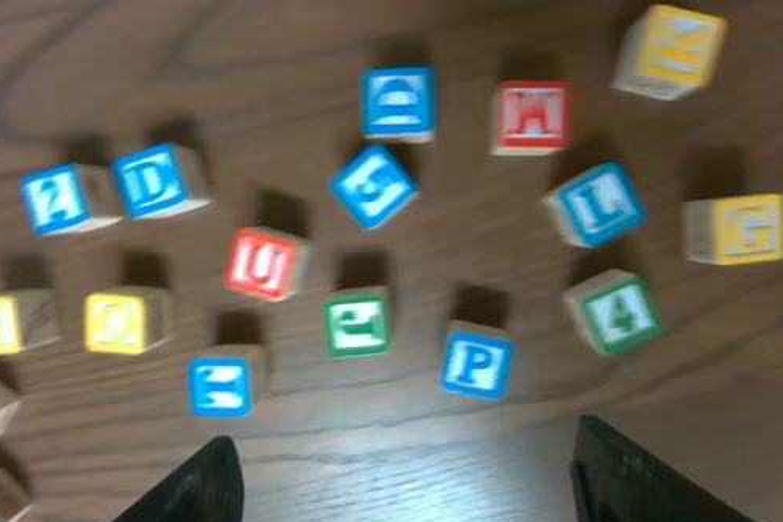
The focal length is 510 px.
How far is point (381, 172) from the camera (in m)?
0.24
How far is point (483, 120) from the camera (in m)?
0.27
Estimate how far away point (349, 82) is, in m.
0.27
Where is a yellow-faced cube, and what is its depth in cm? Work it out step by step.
Location: (128, 313)
Edge pixels: (127, 287), (127, 354)
Apparent size = 354 - 287 = 67 px
Physical size ≈ 3.4 cm
Depth = focal length × physical size / apparent size = 510 × 3.4 / 67 = 25.9 cm
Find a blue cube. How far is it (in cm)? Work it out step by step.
Location: (398, 89)
Edge pixels: (362, 104), (434, 104)
Apparent size = 434 - 362 = 72 px
Physical size ≈ 3.4 cm
Depth = focal length × physical size / apparent size = 510 × 3.4 / 72 = 24.1 cm
